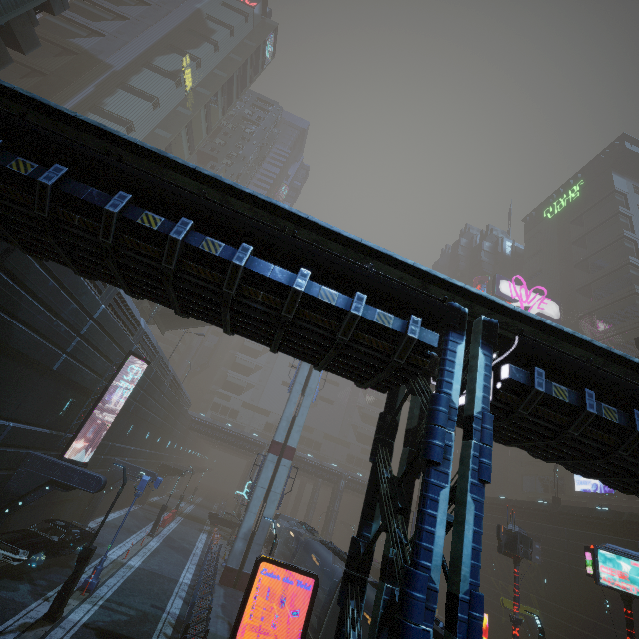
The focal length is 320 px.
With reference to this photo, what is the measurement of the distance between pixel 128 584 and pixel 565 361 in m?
23.8

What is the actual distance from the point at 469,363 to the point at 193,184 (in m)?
7.44

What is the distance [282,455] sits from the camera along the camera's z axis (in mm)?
27016

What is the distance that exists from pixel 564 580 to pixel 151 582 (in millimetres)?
33436

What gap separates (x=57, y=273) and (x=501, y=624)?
46.4 meters

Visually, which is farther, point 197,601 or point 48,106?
point 197,601

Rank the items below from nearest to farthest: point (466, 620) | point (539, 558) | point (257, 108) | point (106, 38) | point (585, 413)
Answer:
1. point (466, 620)
2. point (585, 413)
3. point (539, 558)
4. point (106, 38)
5. point (257, 108)

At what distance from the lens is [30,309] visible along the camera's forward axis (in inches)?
454

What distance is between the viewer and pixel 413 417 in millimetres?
8938

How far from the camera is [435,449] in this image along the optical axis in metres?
5.98

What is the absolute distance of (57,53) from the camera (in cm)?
4319

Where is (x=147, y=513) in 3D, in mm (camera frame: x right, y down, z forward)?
(-19373, 21843, 35938)

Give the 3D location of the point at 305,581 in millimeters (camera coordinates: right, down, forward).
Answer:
(-908, 16445, 20047)

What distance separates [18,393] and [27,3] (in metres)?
21.2

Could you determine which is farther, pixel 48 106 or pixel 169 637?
pixel 169 637

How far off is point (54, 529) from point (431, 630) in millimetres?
20939

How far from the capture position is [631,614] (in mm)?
13930

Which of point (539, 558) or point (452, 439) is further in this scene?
point (539, 558)

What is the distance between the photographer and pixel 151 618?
1532cm

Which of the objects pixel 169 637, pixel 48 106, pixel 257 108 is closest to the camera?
pixel 48 106

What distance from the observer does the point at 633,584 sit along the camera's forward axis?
14.1 metres

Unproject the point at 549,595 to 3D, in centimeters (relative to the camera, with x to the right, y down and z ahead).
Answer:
(2057, 2468, 2856)

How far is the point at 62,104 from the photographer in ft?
128
